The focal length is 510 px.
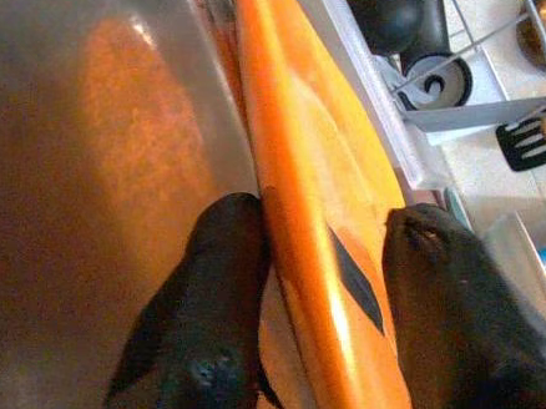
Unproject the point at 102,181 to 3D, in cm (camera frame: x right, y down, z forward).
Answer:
(-5.8, -0.8, 17.4)

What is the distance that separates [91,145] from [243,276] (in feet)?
0.403

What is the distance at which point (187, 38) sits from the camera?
0.163 meters

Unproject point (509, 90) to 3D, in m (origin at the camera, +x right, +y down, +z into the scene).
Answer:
(0.336, -0.162, 0.707)

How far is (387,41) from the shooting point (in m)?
0.308

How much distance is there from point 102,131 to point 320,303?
12.7 centimetres

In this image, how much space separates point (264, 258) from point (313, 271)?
10 mm

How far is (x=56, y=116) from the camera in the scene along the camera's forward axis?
180 millimetres

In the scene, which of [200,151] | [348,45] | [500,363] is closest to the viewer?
[500,363]

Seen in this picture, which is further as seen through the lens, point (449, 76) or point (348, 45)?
point (449, 76)

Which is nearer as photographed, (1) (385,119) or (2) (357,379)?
(2) (357,379)

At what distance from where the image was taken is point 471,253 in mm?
74

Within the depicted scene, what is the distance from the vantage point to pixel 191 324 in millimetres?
64

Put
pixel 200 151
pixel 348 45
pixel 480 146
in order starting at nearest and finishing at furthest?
1. pixel 200 151
2. pixel 348 45
3. pixel 480 146

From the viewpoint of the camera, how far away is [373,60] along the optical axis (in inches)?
12.34

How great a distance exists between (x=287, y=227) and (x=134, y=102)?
0.365 ft

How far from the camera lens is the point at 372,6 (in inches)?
11.79

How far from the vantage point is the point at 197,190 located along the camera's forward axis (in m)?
0.163

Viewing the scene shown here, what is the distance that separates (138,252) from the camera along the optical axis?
168 millimetres

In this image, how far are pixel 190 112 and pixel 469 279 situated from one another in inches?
4.61

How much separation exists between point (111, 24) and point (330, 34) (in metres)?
0.159

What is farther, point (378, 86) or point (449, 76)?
point (449, 76)

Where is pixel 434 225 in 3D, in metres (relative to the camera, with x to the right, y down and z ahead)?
(0.026, 0.003, 0.081)
